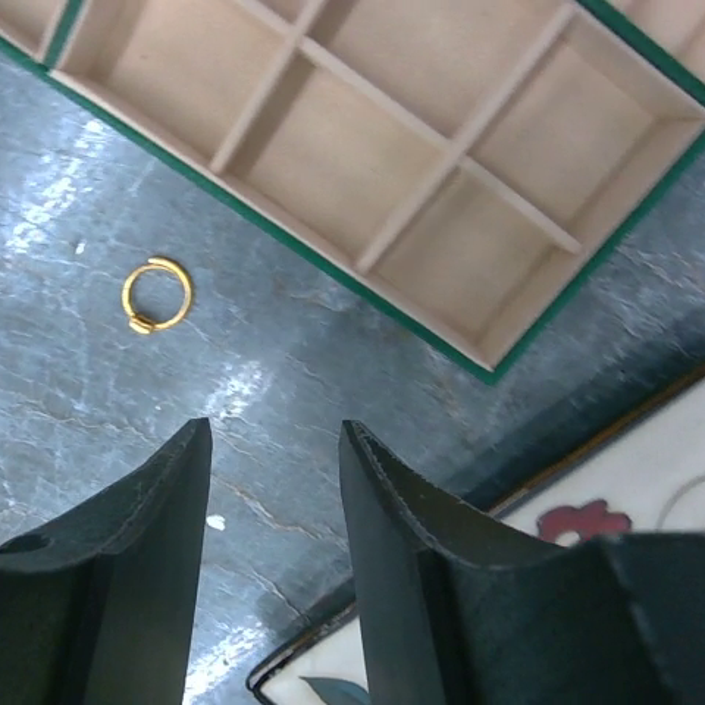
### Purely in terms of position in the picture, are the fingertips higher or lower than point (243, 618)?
The fingertips are higher in the picture.

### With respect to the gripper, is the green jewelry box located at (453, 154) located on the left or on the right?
Right for the green jewelry box.

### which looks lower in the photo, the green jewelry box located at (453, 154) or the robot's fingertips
In the photo, the robot's fingertips appear lower than the green jewelry box located at (453, 154).

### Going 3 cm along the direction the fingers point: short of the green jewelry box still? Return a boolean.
True

